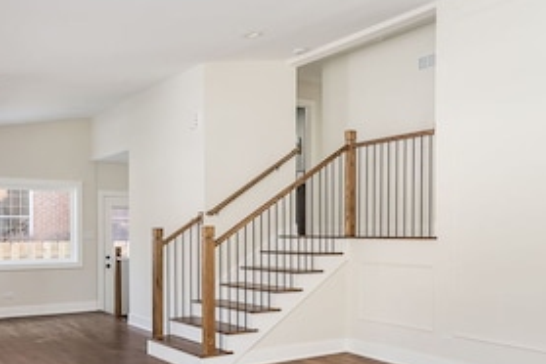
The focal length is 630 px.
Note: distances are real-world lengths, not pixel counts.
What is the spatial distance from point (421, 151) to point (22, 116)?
5323 millimetres

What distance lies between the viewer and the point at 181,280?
22.5 feet

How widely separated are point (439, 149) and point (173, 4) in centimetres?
233

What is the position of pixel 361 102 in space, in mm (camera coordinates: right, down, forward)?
(1020, -891, 7257)

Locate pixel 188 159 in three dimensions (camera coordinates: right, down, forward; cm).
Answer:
(-88, -22, 679)

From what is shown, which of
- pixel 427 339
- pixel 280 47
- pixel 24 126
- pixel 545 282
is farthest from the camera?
pixel 24 126

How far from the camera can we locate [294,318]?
569 centimetres

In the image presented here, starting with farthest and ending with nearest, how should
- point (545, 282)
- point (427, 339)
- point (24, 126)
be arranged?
1. point (24, 126)
2. point (427, 339)
3. point (545, 282)

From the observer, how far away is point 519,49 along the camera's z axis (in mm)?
4485

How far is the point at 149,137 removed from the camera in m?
7.72

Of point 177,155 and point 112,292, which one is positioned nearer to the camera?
point 177,155

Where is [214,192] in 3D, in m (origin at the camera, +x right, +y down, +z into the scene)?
(-0.59, 0.13, 6.47)

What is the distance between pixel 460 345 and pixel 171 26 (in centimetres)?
337

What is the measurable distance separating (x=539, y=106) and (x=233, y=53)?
296 centimetres

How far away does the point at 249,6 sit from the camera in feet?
15.5

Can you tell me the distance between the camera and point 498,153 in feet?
15.1

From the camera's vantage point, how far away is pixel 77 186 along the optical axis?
31.4 feet

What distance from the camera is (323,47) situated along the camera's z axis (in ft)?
20.3

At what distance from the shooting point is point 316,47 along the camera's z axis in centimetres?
623

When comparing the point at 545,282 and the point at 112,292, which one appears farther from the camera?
the point at 112,292

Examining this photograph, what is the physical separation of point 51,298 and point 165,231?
3.13 m

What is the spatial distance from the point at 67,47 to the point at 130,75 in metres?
1.36
